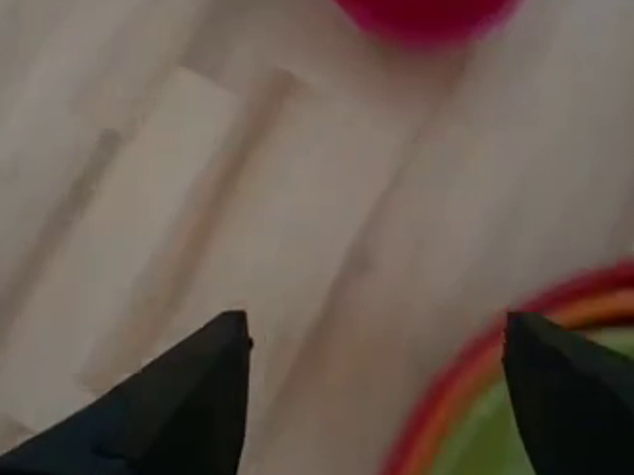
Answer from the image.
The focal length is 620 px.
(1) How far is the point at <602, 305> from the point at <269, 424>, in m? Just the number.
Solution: 0.174
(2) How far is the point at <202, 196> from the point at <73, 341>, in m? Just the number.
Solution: 0.101
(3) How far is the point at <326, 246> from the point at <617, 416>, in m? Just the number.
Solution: 0.268
